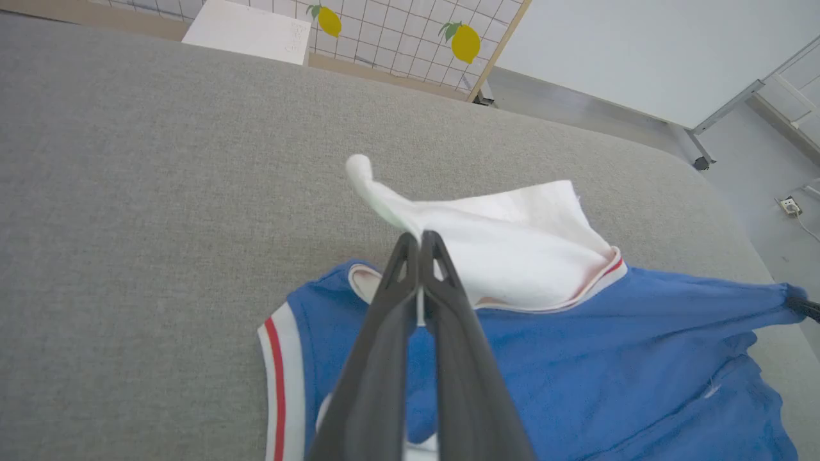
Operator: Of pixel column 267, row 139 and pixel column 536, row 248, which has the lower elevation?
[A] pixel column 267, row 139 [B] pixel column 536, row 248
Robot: A
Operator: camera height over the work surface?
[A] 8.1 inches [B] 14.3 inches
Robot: A
